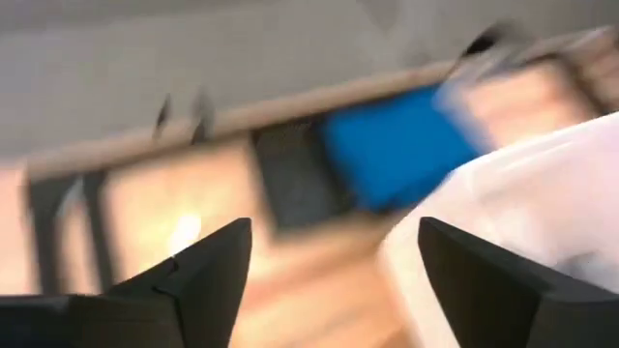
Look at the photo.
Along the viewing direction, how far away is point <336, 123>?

41.2 centimetres.

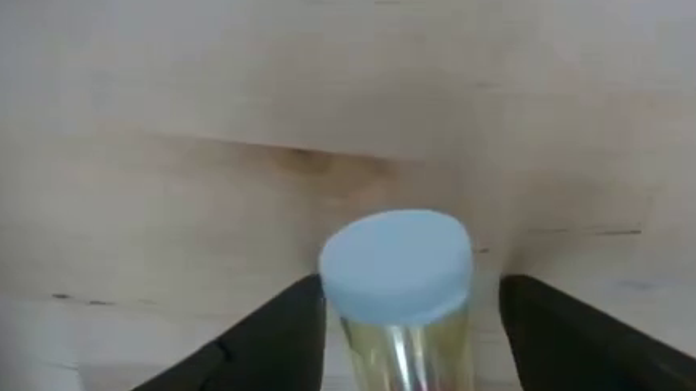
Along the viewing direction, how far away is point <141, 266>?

11.2 centimetres.

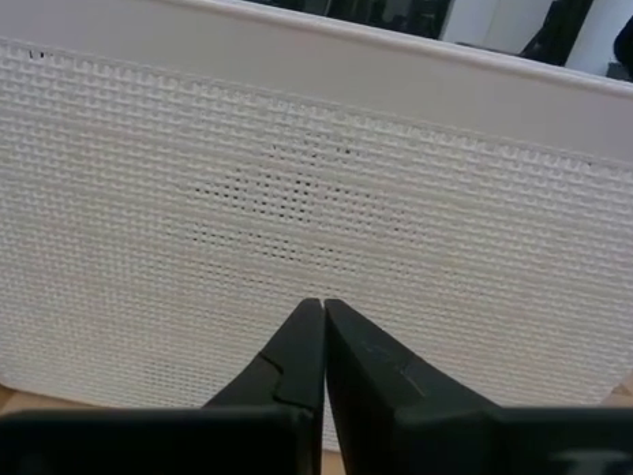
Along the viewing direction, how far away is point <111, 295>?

19.7 centimetres.

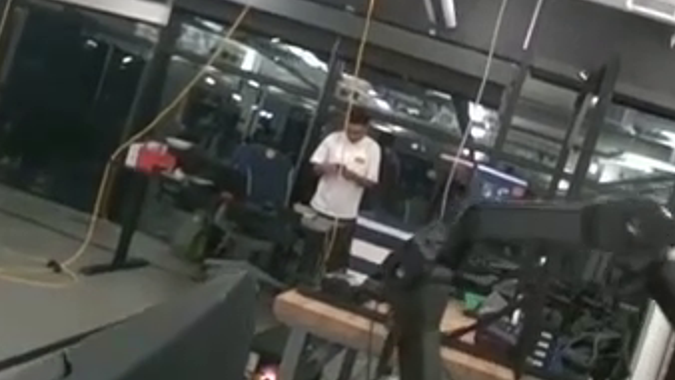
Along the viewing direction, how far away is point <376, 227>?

267.8 centimetres.

